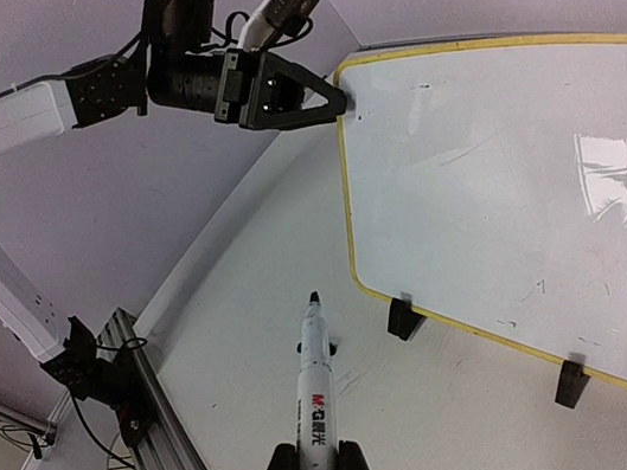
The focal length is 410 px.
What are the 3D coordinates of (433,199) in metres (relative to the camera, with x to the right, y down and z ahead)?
(0.089, -0.027, 0.294)

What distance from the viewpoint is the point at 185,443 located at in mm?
434

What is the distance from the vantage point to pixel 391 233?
0.338m

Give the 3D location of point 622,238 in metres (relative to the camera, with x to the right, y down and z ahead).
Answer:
(0.177, 0.000, 0.188)

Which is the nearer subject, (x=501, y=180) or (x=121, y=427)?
(x=501, y=180)

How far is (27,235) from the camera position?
1.893ft

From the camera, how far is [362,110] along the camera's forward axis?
1.058 feet

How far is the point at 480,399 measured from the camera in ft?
0.917

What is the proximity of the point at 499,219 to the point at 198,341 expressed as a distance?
0.437m

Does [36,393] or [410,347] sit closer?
[410,347]

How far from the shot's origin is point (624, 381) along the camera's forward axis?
0.200 metres

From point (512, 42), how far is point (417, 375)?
267 millimetres

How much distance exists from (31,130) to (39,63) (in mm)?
322

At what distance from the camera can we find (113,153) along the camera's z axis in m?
0.635

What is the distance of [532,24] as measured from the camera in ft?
1.683

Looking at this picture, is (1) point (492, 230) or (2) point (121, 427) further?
(2) point (121, 427)

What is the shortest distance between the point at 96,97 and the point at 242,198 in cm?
38.8
